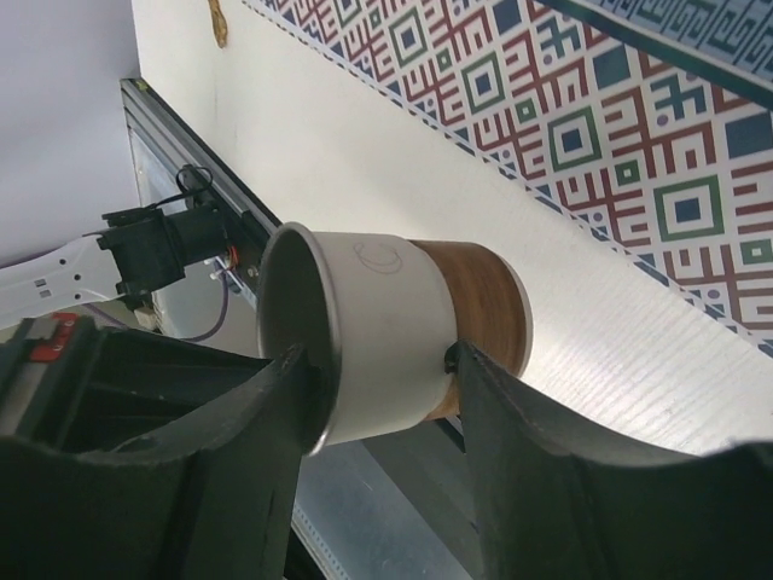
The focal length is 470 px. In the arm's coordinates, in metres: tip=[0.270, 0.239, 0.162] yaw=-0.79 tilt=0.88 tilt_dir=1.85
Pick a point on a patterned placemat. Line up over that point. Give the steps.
Patterned placemat: pixel (640, 150)
Where the gripper would land: (599, 230)
Offset right in the picture ≈ 0.011 m
Offset up in the picture ≈ 0.042 m
Picture right, in the arm's axes = (cos(yaw), sin(yaw)) = (cos(-0.79), sin(-0.79)) = (0.704, -0.710)
Picture up, in the arm's axes = (-sin(yaw), cos(yaw)) = (0.710, 0.704)
Move = offset right * picture right + offset up * picture up = 0.011 * (0.704, -0.710) + 0.042 * (0.710, 0.704) = (0.038, 0.022) m
Goal = tip + move = (0.270, 0.239) + (0.038, 0.022) = (0.308, 0.261) m
Length of the move = sqrt(0.038^2 + 0.022^2) = 0.044 m
Lined up before the move (within 0.02 m)? 0.044 >= 0.02, so no
